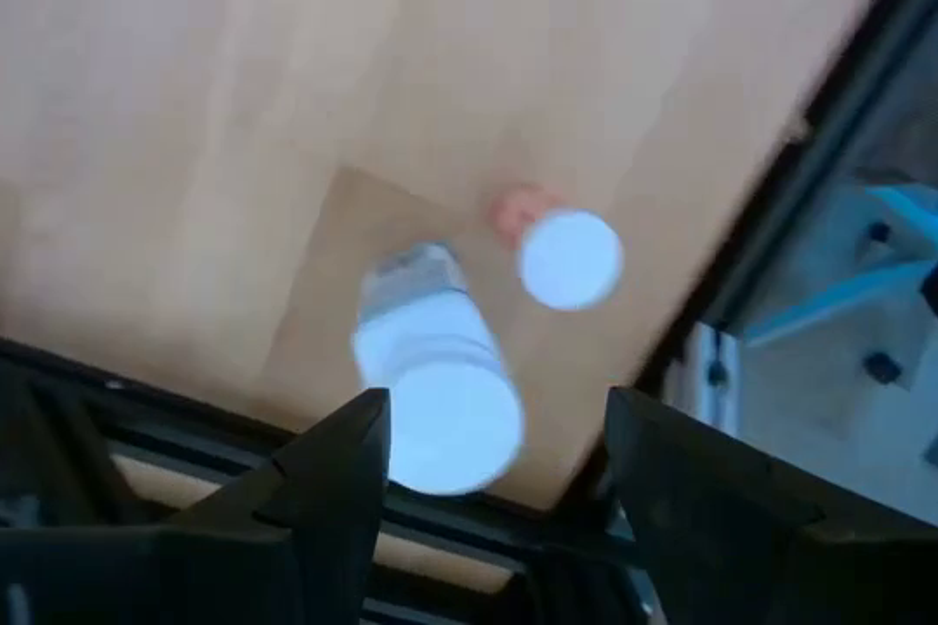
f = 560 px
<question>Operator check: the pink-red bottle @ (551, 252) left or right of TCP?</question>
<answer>right</answer>
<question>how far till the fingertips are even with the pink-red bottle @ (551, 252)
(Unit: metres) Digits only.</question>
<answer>0.046</answer>
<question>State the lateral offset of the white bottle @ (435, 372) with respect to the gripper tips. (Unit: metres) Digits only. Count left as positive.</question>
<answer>0.012</answer>
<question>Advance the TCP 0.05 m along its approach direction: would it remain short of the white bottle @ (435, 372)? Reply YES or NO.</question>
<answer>NO</answer>
